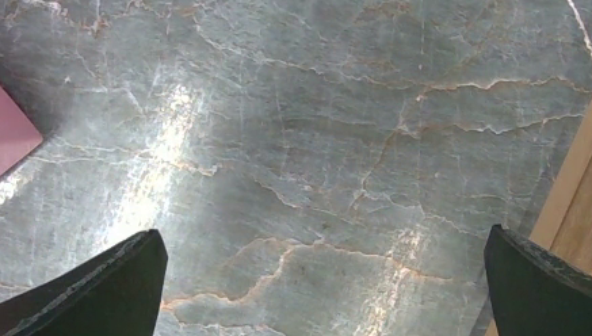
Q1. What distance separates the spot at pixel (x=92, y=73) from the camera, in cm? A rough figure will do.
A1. 26 cm

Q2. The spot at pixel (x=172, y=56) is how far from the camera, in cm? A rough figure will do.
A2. 26 cm

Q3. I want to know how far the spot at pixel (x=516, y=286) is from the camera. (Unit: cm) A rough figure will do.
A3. 12 cm

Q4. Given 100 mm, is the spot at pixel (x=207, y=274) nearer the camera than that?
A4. No

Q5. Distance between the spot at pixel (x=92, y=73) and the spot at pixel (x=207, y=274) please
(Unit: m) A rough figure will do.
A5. 0.10 m

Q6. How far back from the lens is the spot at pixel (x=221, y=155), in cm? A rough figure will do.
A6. 27 cm

